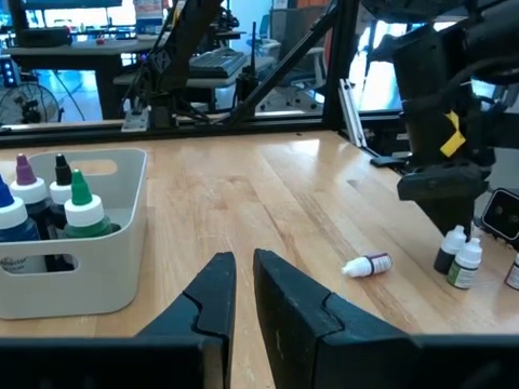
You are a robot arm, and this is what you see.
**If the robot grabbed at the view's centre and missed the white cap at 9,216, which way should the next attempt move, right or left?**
left

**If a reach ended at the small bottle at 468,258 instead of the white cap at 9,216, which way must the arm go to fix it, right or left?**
left

